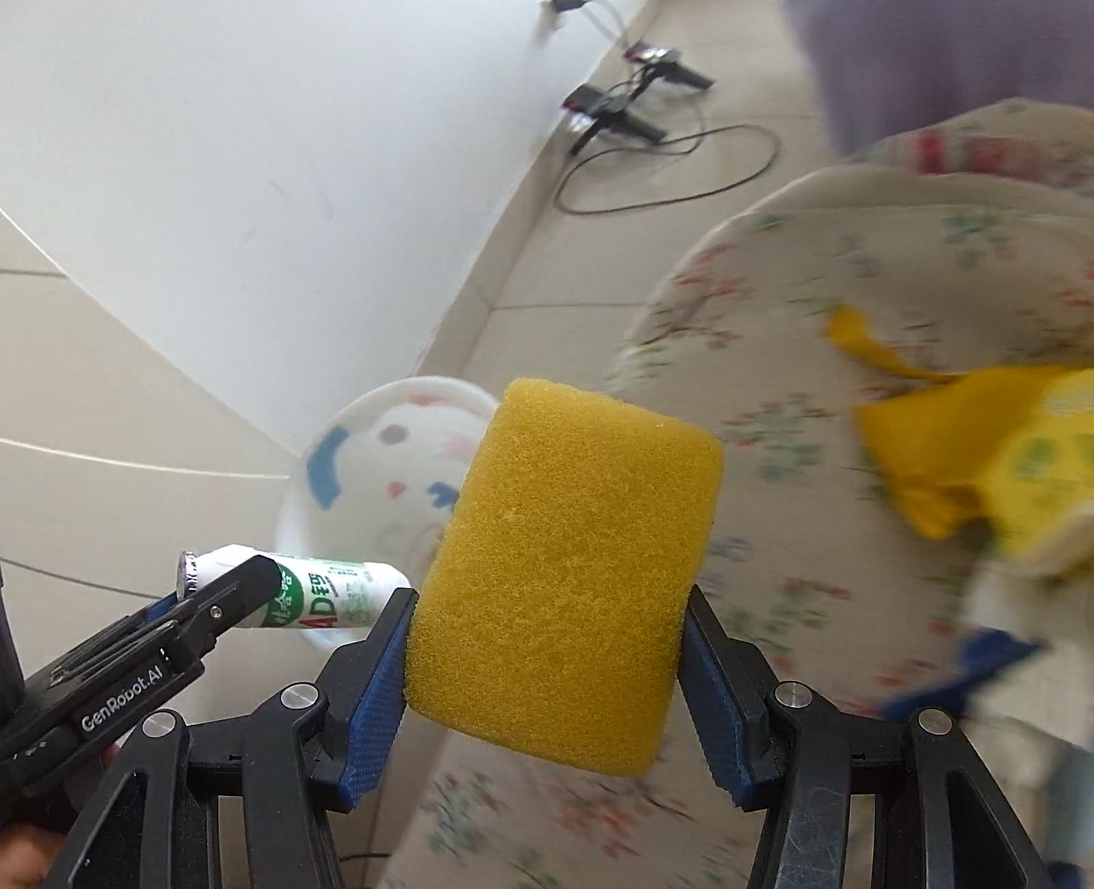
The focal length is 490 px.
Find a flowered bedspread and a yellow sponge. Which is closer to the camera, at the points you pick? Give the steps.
Flowered bedspread: at (757, 285), depth ≈ 22.2 cm
Yellow sponge: at (545, 640), depth ≈ 10.2 cm
Compare the depths: 10.2 < 22.2
Closer: yellow sponge
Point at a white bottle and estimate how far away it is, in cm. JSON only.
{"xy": [301, 606], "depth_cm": 19.1}
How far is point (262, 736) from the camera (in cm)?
6.0
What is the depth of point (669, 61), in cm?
90.4
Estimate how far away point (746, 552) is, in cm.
18.6
